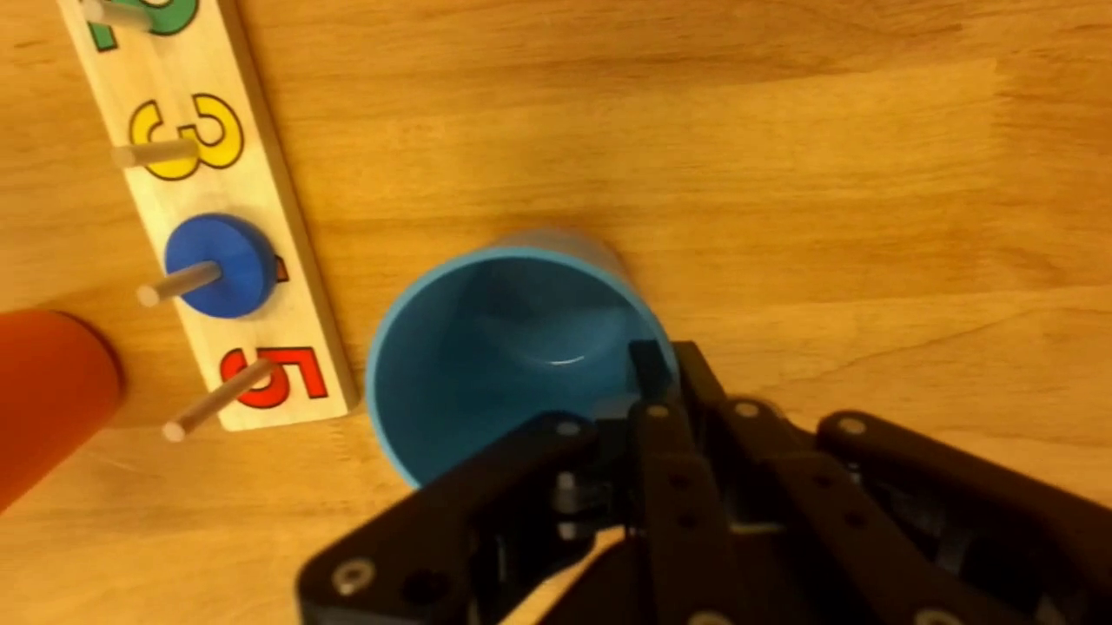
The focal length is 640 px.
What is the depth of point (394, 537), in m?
0.091
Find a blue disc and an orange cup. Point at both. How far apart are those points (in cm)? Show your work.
Blue disc: at (239, 261), depth ≈ 22.2 cm
Orange cup: at (52, 391), depth ≈ 23.2 cm
Gap across the image ≈ 8.6 cm
Depth gap = 23.2 − 22.2 = 1.0 cm
Total distance = √(gap across the image² + depth gap²) = √(8.6² + 1.0²) = 8.7 cm
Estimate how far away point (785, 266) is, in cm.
22.1
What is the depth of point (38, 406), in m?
0.226
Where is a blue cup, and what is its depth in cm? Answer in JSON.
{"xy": [521, 338], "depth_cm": 23.4}
